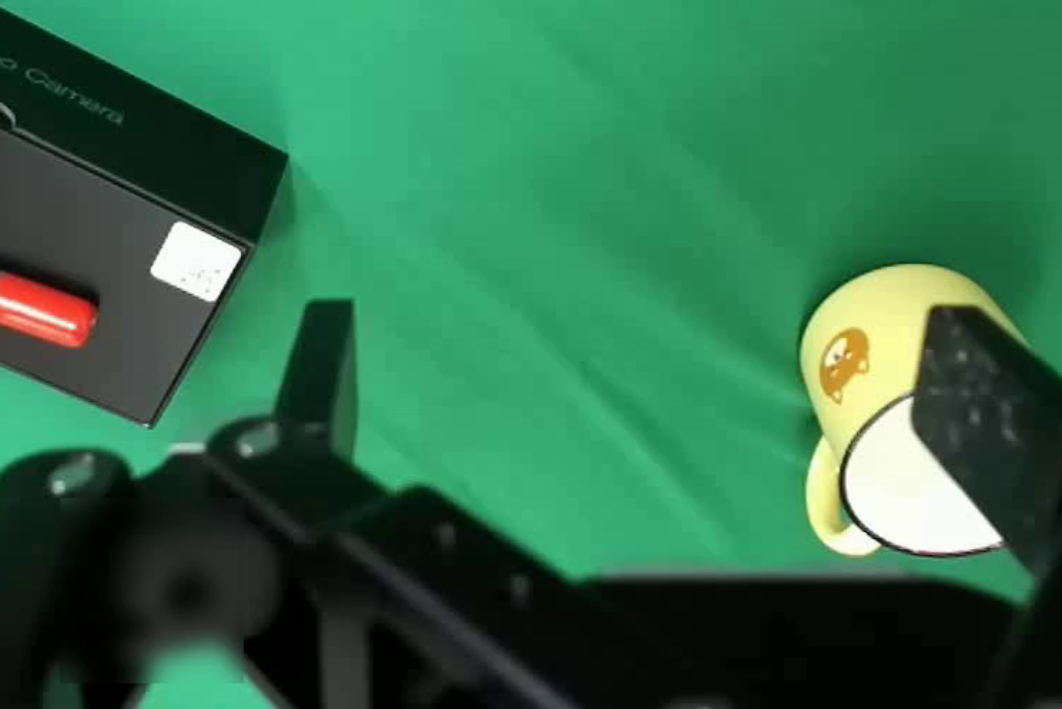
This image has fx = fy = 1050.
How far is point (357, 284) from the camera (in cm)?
47.3
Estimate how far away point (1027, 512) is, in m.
0.132
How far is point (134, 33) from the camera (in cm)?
41.4
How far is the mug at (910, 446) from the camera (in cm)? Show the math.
Actual span ≈ 11.7 cm
Opposite edges: (910, 264), (910, 551)
Span in pixels = 551 - 264 = 287 px
Distance from the camera = focal length · actual span / span in pixels = 1050 · 11.7 / 287 = 42.8 cm
